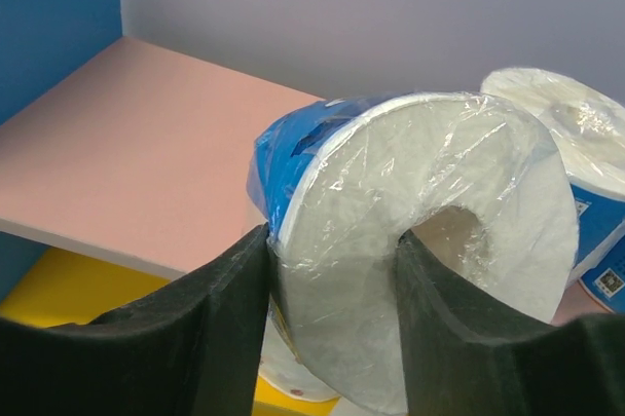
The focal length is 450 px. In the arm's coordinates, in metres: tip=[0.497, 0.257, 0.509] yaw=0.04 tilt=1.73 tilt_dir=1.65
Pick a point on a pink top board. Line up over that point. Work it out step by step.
Pink top board: at (104, 177)
Where the gripper would land: (333, 236)
Gap right in the picture ≈ -0.122 m
Gap up in the picture ≈ 0.096 m
Picture right, in the arm's axes = (cos(yaw), sin(yaw)) = (cos(0.04), sin(0.04)) = (0.999, 0.040)
Picture up, in the arm's axes = (-sin(yaw), cos(yaw)) = (-0.040, 0.999)
Move = gap right × picture right + gap up × picture up = -0.122 × (0.999, 0.040) + 0.096 × (-0.040, 0.999) = (-0.126, 0.091) m
Goal = tip + move = (0.497, 0.257) + (-0.126, 0.091) = (0.371, 0.348) m
Distance to move = √((-0.126)² + 0.091²) = 0.155 m
Lined up to begin with (within 0.02 m)? 0.155 ≥ 0.02, so no
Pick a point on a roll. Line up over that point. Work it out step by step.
Roll: at (622, 167)
Where the gripper would land: (333, 236)
Gap right in the picture ≈ 0.139 m
Gap up in the picture ≈ 0.066 m
Picture right, in the arm's axes = (cos(yaw), sin(yaw)) = (cos(0.04), sin(0.04)) = (0.999, 0.040)
Picture up, in the arm's axes = (-sin(yaw), cos(yaw)) = (-0.040, 0.999)
Move = gap right × picture right + gap up × picture up = 0.139 × (0.999, 0.040) + 0.066 × (-0.040, 0.999) = (0.136, 0.071) m
Goal = tip + move = (0.497, 0.257) + (0.136, 0.071) = (0.633, 0.328) m
Distance to move = √(0.136² + 0.071²) = 0.153 m
Lined up to begin with (within 0.02 m)? 0.153 ≥ 0.02, so no
